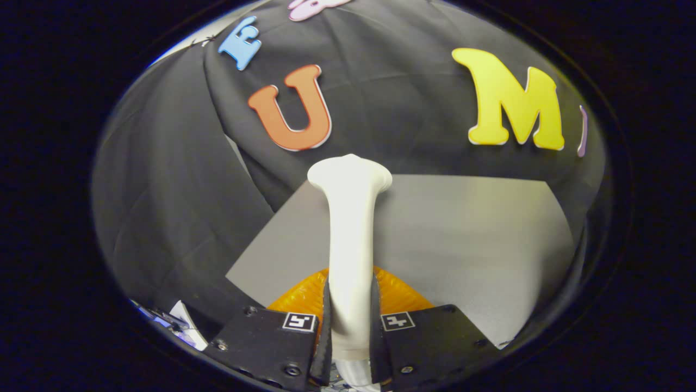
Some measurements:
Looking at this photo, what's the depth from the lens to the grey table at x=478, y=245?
Around 5.5in.
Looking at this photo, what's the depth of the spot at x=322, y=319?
Around 2.6in.
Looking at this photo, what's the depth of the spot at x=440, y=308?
Around 2.5in.
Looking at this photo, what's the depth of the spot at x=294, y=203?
Around 11.4in.
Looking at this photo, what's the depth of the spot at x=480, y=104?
Around 9.8in.
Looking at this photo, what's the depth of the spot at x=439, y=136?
Around 14.5in.
